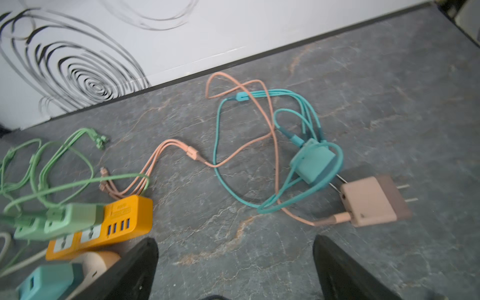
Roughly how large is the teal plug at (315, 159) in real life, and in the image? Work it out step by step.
Actual span: about 4.5 cm
Edges: (301, 177), (326, 146)
Span in the image = sqrt((326 - 301)^2 + (177 - 146)^2) = 40 px
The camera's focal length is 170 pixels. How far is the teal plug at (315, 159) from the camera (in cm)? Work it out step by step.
Depth = focal length * actual span / span in the image = 170 * 4.5 / 40 = 19.1 cm
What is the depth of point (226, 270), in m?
0.199
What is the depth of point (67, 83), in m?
0.442
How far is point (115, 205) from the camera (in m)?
0.249
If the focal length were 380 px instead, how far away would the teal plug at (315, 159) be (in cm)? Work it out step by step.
Depth = focal length * actual span / span in the image = 380 * 4.5 / 40 = 42.8 cm
